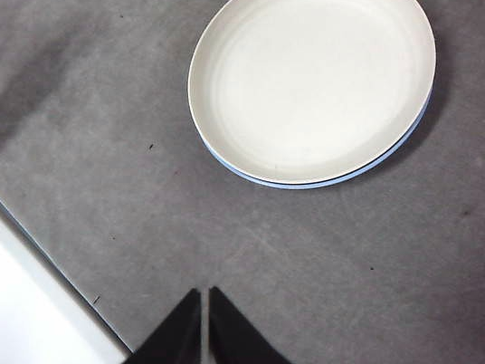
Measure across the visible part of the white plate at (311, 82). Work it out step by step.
Actual size: about 19.9 cm
Edge pixels: (187, 88), (432, 88)
Size in pixels = 432 - 187 = 245 px
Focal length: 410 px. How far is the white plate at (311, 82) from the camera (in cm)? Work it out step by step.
Distance from the camera = focal length * actual size / size in pixels = 410 * 19.9 / 245 = 33.3 cm
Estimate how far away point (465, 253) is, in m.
0.292
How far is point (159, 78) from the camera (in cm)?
43.5
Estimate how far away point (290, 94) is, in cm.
37.0
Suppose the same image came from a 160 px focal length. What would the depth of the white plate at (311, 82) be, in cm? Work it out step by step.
Distance from the camera = focal length * actual size / size in pixels = 160 * 19.9 / 245 = 13.0 cm
